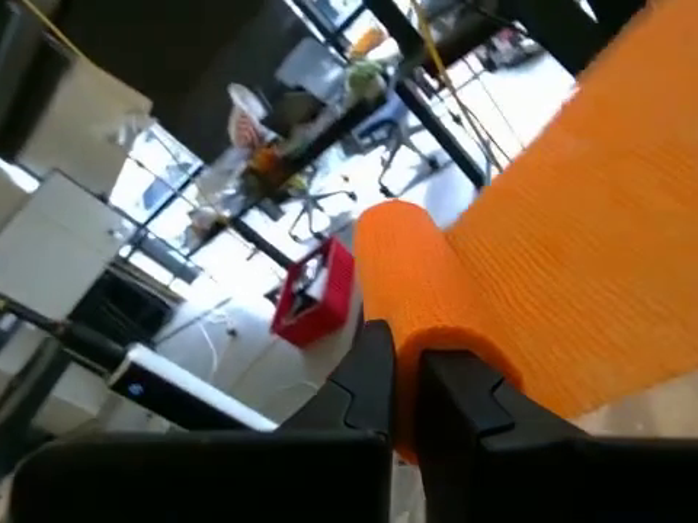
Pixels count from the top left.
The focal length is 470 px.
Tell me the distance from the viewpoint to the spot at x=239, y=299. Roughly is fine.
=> 409 centimeters
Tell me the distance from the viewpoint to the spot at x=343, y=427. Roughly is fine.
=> 6 centimeters
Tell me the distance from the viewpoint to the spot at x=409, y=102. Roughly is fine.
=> 213 centimeters
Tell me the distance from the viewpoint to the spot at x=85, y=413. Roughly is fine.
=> 429 centimeters
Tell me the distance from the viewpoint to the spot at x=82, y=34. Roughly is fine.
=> 337 centimeters
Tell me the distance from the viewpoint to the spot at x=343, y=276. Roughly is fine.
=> 266 centimeters
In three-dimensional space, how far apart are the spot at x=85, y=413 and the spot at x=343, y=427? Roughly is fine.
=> 507 centimeters
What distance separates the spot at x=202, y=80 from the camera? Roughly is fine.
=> 342 centimeters
